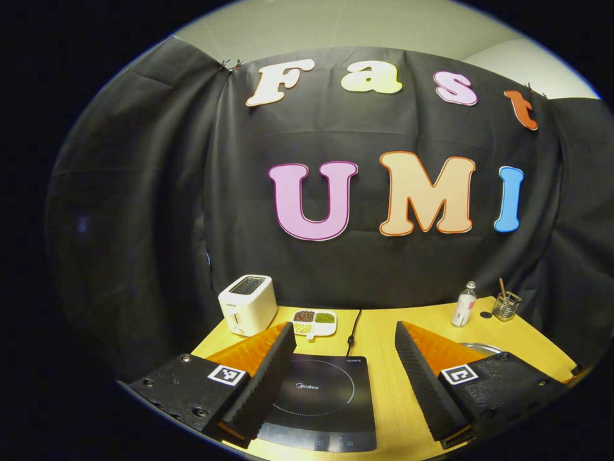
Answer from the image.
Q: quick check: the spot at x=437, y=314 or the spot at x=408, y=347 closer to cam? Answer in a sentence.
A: In this photo, of the spot at x=437, y=314 and the spot at x=408, y=347, the one closer to the camera is the spot at x=408, y=347.
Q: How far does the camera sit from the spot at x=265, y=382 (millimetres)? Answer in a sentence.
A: The spot at x=265, y=382 appears at a camera distance of 70 mm.
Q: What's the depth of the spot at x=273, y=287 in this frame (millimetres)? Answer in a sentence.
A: In camera coordinates, the spot at x=273, y=287 has a depth of 709 mm.
